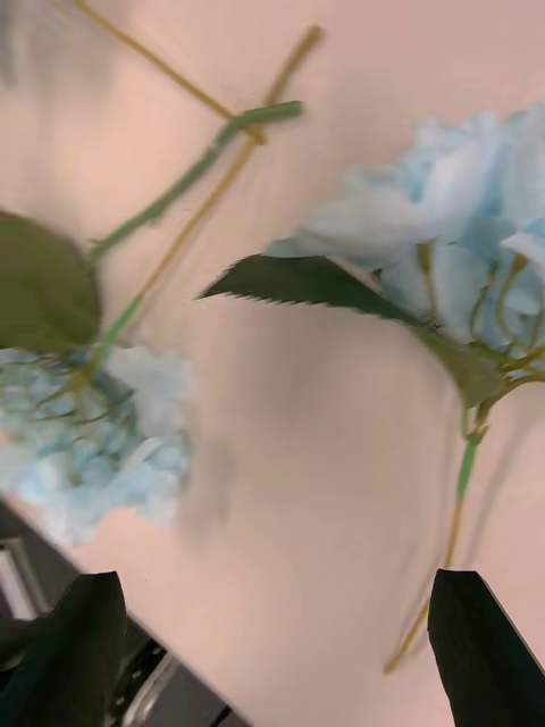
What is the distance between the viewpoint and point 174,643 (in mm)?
369

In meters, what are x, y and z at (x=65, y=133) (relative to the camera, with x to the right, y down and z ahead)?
(-0.132, -0.152, 0.291)

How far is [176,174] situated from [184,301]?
72 mm

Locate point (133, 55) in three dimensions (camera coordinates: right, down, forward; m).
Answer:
(-0.075, -0.174, 0.248)

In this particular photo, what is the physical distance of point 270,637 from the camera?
304 mm

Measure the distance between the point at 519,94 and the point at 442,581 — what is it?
0.169 metres

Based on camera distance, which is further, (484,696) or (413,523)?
(413,523)

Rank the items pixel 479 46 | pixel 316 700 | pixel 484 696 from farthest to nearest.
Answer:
pixel 316 700 > pixel 479 46 > pixel 484 696

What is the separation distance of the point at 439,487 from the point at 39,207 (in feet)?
1.061

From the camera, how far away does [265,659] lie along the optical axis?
1.027 ft

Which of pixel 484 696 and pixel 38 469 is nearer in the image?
pixel 484 696

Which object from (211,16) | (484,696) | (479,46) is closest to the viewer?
(484,696)

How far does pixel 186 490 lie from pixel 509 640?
25.1cm

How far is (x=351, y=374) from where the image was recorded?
225 mm

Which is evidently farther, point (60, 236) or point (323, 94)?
point (60, 236)

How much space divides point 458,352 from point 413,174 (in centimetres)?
7.7

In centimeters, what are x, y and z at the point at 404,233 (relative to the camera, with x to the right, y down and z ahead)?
(5.8, -5.6, 18.8)

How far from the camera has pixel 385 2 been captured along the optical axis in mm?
178

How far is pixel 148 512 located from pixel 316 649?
139mm

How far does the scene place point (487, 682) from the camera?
0.269 feet

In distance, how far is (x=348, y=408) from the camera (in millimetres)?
230

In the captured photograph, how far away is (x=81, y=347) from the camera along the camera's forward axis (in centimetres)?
29.7

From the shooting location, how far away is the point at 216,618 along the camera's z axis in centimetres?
33.0
